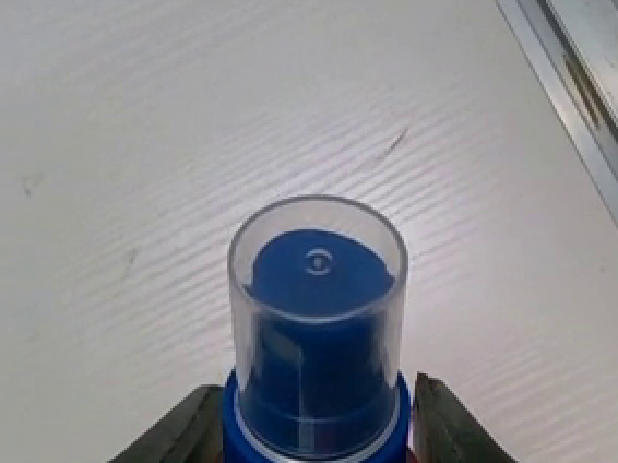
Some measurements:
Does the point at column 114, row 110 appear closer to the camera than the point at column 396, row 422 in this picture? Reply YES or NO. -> NO
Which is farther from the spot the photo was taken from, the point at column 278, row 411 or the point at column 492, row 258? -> point at column 492, row 258
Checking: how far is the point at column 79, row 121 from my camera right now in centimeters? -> 28.4
